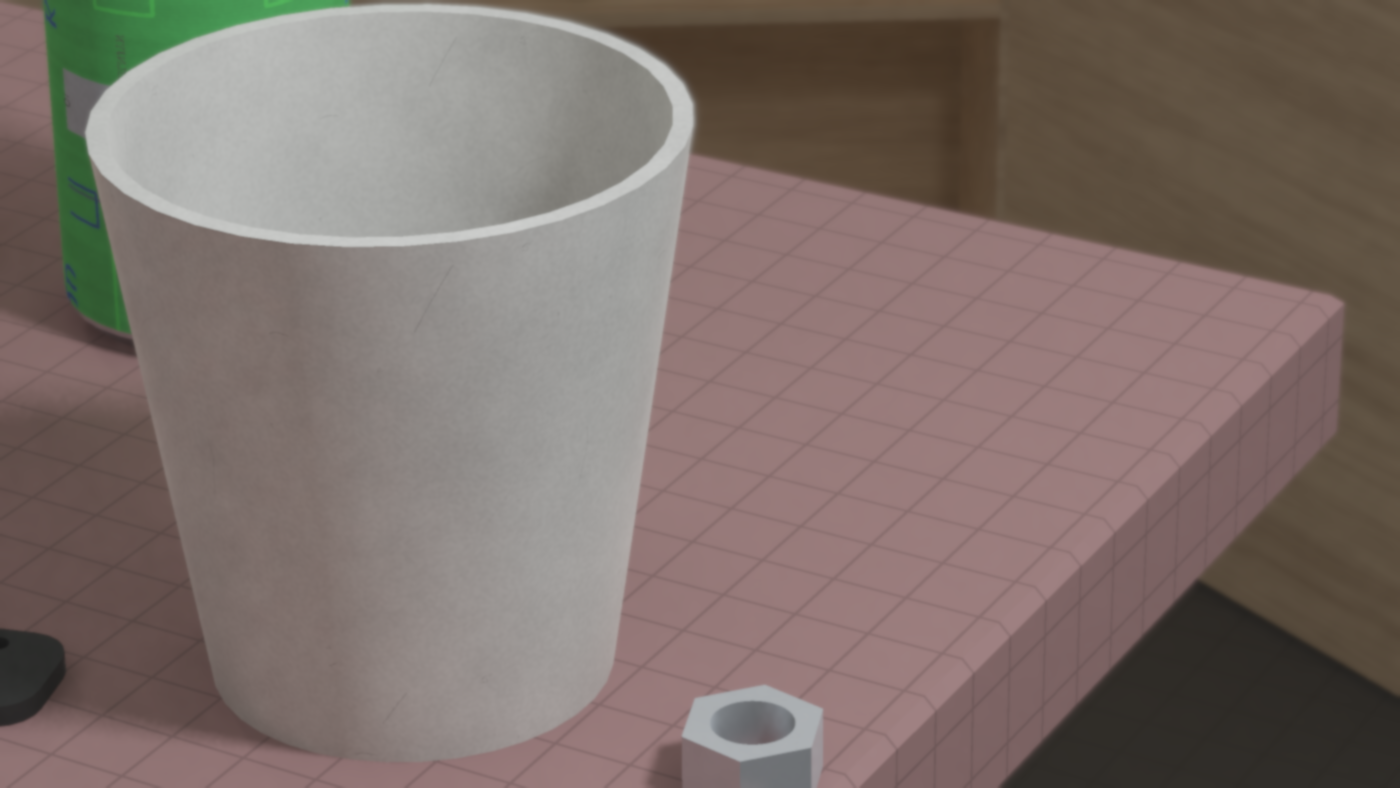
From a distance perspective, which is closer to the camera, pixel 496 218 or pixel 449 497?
pixel 449 497

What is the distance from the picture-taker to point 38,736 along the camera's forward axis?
27.56 inches

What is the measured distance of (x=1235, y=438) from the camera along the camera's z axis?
2.624 feet

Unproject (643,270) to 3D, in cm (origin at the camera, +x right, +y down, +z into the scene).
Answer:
(-0.8, -1.8, 66.8)

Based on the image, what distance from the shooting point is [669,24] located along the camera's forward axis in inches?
99.52

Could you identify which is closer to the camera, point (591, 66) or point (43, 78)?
point (591, 66)

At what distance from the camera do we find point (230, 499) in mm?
674

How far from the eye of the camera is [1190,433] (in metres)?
0.785

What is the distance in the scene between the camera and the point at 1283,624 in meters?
2.482

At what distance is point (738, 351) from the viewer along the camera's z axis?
81.5cm

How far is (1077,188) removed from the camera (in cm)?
252.4

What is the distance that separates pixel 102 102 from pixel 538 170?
7.2cm

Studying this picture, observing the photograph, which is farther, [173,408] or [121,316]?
[121,316]

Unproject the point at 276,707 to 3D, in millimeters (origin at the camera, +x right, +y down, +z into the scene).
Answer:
(-63, 47, 694)

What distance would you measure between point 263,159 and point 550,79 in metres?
0.046

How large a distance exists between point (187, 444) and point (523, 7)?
6.129 feet

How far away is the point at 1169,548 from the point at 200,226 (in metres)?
0.208
